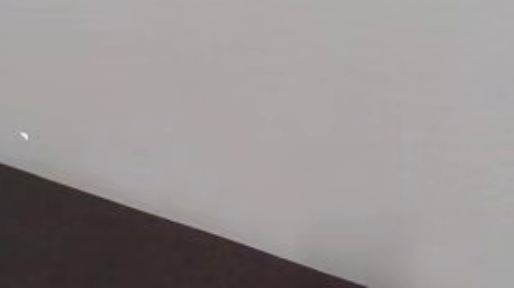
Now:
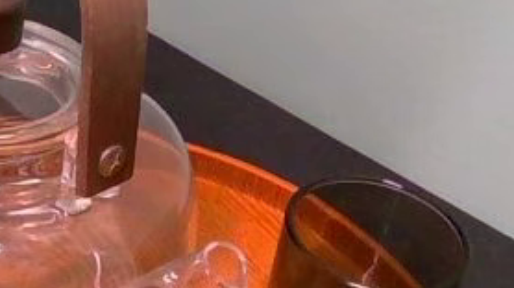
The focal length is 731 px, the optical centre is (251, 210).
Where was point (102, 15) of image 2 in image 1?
out of view
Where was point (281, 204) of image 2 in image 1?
out of view
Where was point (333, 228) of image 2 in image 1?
out of view
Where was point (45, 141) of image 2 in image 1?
out of view
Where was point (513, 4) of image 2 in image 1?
out of view
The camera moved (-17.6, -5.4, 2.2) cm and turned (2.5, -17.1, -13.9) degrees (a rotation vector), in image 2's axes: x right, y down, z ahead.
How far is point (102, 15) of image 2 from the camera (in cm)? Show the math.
Match in image 1: out of view, so can't triangulate
Depth: about 17.5 cm
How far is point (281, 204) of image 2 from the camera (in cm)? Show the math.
Match in image 1: out of view, so can't triangulate
Depth: about 35.7 cm
